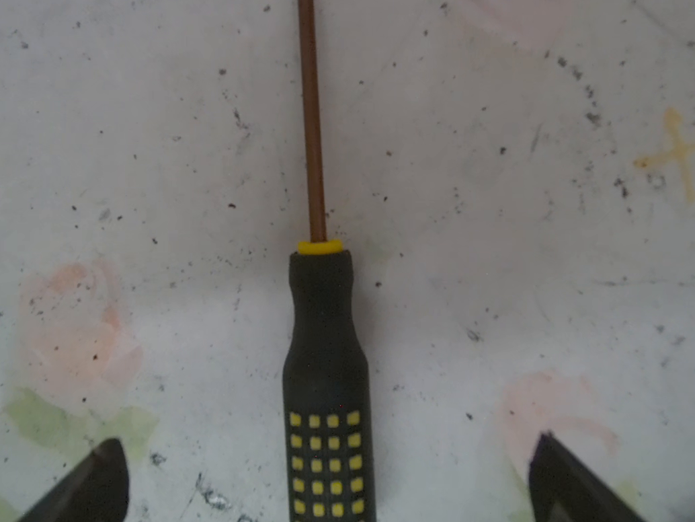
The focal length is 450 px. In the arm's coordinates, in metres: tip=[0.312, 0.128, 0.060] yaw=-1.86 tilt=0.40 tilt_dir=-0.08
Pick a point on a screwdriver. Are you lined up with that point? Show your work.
Screwdriver: at (324, 373)
Going straight down, the gripper lands at: (340, 389)
Error right in the image ≈ -0.005 m
Error up in the image ≈ 0.004 m
Image right, in the arm's axes = (cos(yaw), sin(yaw)) = (cos(-1.86), sin(-1.86)) = (-0.285, -0.958)
Image up, in the arm's axes = (-sin(yaw), cos(yaw)) = (0.958, -0.285)
Move = error right × image right + error up × image up = -0.005 × (-0.285, -0.958) + 0.004 × (0.958, -0.285) = (0.005, 0.004) m
Target = tip + move = (0.312, 0.128) + (0.005, 0.004) = (0.317, 0.132) m
Distance to move = √(0.005² + 0.004²) = 0.006 m
Lined up (within 0.02 m)? 0.006 < 0.02, so yes
